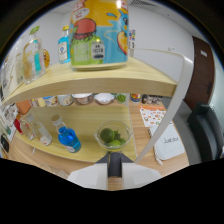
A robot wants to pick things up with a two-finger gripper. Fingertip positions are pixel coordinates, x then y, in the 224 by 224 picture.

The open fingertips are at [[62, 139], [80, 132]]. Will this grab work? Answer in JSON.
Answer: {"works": false, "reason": "slips"}

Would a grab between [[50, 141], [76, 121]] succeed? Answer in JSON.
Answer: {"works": true}

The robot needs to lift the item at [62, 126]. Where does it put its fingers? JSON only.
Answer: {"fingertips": [[54, 134], [70, 127]]}

